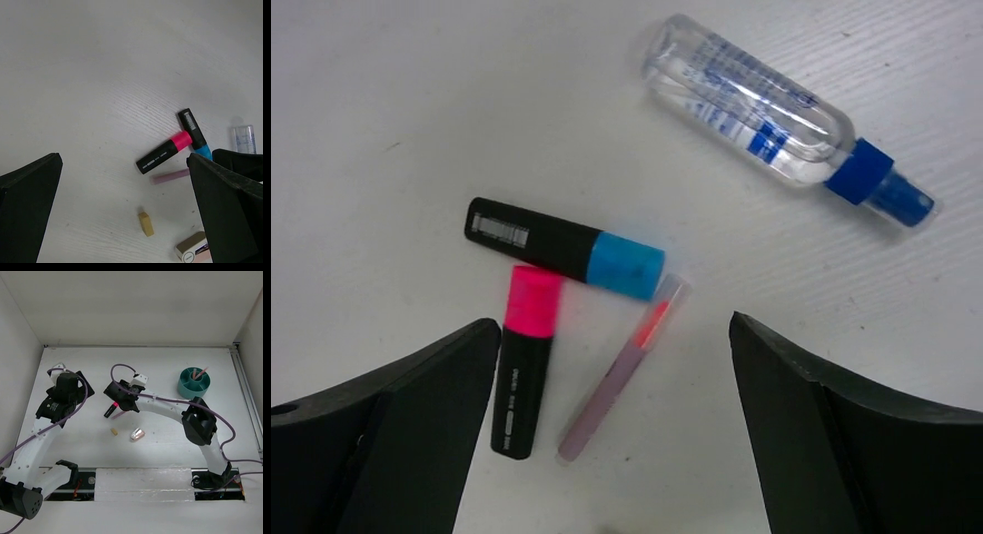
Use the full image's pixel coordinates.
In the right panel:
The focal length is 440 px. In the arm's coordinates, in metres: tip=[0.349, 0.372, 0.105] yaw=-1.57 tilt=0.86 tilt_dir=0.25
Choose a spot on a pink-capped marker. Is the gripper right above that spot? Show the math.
Pink-capped marker: pixel (525, 379)
Spot straight below the gripper: (659, 302)
Offset right in the picture ≈ -0.068 m
Offset up in the picture ≈ -0.038 m
Picture right, in the arm's axes = (cos(yaw), sin(yaw)) = (cos(-1.57), sin(-1.57)) = (0.001, -1.000)
Picture up, in the arm's axes = (-sin(yaw), cos(yaw)) = (1.000, 0.001)
Move = offset right × picture right + offset up × picture up = -0.068 × (0.001, -1.000) + (-0.038) × (1.000, 0.001) = (-0.038, 0.068) m
Goal = tip + move = (0.349, 0.372) + (-0.038, 0.068) = (0.311, 0.440) m
Distance to move = √((-0.038)² + 0.068²) = 0.078 m
Lined up (within 0.02 m)? 0.078 ≥ 0.02, so no
